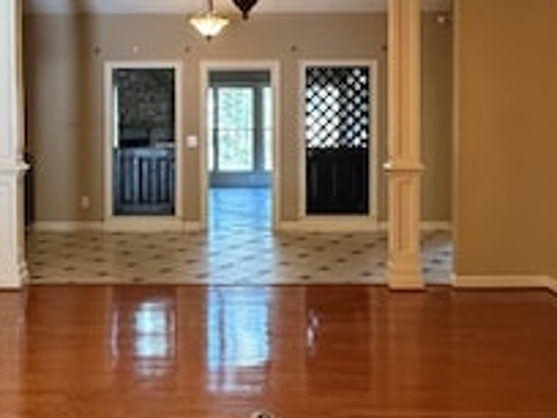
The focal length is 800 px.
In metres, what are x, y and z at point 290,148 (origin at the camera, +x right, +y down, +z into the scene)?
(0.12, -0.79, 10.11)

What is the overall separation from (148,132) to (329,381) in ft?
20.5

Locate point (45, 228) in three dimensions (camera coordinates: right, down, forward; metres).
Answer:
(-2.99, 0.22, 10.00)

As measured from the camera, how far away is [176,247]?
885 cm

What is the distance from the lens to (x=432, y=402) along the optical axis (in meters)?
4.35

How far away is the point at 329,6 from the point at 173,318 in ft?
17.6

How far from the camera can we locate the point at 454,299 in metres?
6.60

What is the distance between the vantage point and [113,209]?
33.4 ft

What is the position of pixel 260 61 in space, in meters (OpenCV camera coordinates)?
(-0.25, -1.91, 10.04)

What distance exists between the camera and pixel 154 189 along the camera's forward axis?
403 inches

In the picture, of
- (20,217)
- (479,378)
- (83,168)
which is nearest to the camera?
(479,378)

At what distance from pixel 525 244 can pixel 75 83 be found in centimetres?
587

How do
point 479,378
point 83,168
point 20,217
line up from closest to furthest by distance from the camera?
point 479,378, point 20,217, point 83,168

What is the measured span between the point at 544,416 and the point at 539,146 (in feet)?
10.0

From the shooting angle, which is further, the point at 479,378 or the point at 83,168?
the point at 83,168

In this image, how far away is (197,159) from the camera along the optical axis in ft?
33.2

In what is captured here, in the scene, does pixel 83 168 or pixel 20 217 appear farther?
pixel 83 168

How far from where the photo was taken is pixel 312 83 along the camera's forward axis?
1014cm

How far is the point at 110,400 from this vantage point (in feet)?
14.0

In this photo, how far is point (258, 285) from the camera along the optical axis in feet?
23.0

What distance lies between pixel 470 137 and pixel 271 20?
413 centimetres

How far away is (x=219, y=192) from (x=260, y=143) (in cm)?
122
